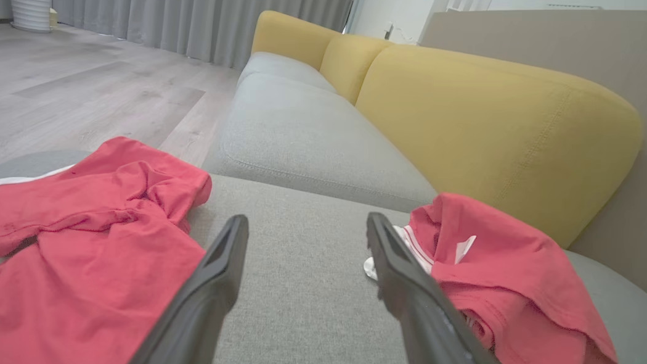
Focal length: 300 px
point (34, 229) range from camera (centimetres): 20.8
point (139, 158) range from camera (centimetres): 33.8
point (24, 121) range from camera (centimetres): 107.8
